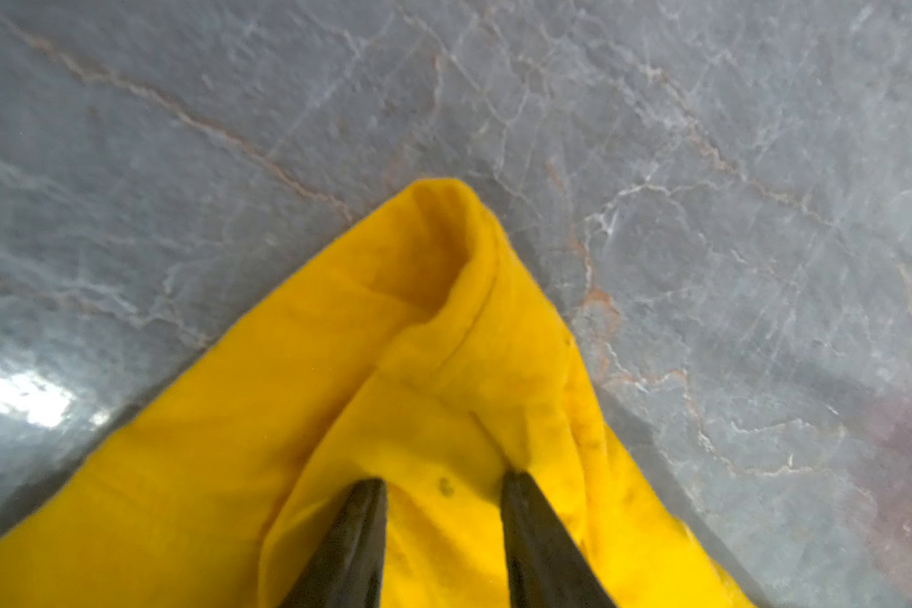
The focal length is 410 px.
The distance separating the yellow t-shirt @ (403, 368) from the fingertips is 33 mm.
